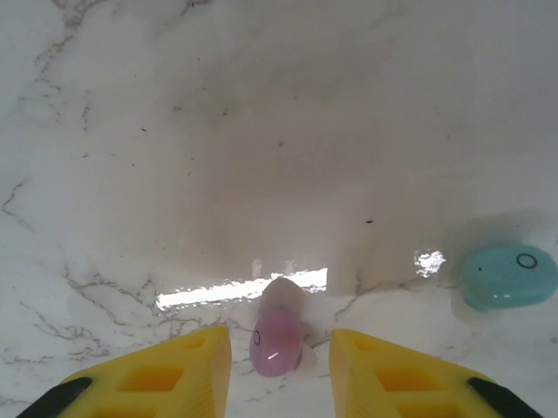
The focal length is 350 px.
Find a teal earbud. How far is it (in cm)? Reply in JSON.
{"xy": [507, 275], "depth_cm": 8.2}
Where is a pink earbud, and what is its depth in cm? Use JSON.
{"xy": [277, 344], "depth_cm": 9.8}
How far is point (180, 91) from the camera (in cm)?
8.3
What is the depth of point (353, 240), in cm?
9.5
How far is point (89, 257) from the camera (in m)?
0.107
